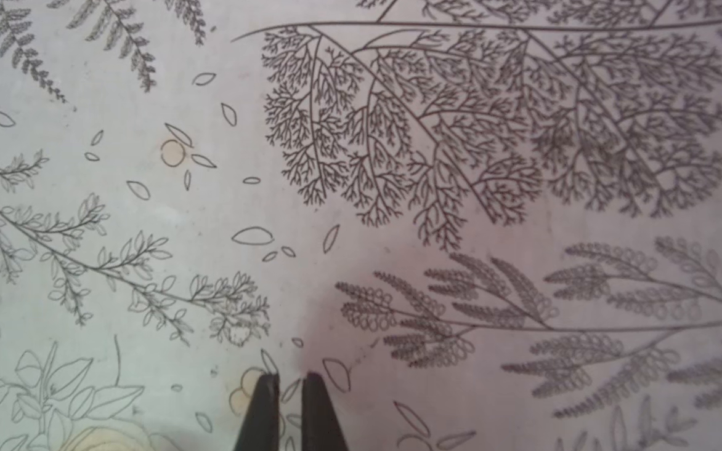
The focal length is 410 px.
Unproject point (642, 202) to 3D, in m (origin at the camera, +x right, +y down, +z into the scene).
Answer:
(0.063, -0.006, 0.108)

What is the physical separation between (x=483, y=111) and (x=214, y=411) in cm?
10.2

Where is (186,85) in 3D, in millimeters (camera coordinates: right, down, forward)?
(-50, -37, 108)

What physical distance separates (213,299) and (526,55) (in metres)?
0.100

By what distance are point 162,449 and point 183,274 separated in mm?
45

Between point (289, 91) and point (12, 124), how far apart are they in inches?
3.51

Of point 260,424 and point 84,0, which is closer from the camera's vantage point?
point 260,424

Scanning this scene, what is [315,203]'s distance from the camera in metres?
0.110

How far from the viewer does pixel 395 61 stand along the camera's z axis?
10.7cm

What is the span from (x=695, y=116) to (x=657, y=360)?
0.172 feet

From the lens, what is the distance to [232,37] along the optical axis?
0.351 ft

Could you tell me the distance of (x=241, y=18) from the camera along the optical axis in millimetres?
106

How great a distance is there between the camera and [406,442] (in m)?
0.113

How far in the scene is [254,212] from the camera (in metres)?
0.110

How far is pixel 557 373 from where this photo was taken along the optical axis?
111 mm

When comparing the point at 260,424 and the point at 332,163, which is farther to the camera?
the point at 332,163

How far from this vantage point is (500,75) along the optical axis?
10.6 centimetres

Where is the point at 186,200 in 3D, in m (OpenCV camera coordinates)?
(-0.050, -0.006, 0.111)

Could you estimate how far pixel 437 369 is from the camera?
11.2cm

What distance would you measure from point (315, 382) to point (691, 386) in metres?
0.083
